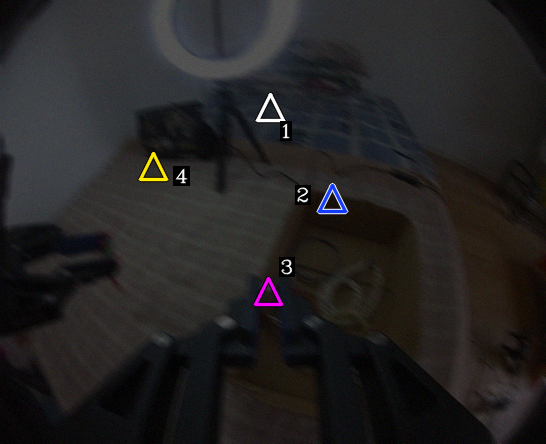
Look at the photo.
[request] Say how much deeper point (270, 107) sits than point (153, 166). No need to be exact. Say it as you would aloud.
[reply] Twenty-nine centimetres.
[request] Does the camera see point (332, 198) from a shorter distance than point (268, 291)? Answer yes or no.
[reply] No.
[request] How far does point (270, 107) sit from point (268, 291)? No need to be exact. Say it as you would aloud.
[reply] Eighty-three centimetres.
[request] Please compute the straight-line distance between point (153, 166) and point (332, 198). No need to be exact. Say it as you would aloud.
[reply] Forty-seven centimetres.
